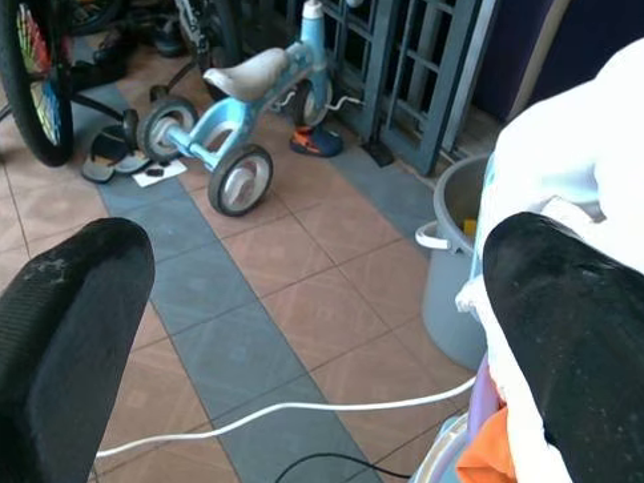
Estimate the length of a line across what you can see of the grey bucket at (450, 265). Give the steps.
Physical size ≈ 34.3 cm
Edges: (449, 355), (453, 165)
Size in the image = √((453 - 449)² + (355 - 165)²) = 190 px
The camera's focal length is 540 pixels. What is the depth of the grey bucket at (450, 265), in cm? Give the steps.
Depth = focal length · physical size / size in the image = 540 · 34.3 / 190 = 97.5 cm
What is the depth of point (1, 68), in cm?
106.6
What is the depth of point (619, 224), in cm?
21.0
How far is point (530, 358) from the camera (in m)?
0.09
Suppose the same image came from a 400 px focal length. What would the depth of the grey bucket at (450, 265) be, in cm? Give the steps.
Depth = focal length · physical size / size in the image = 400 · 34.3 / 190 = 72.2 cm
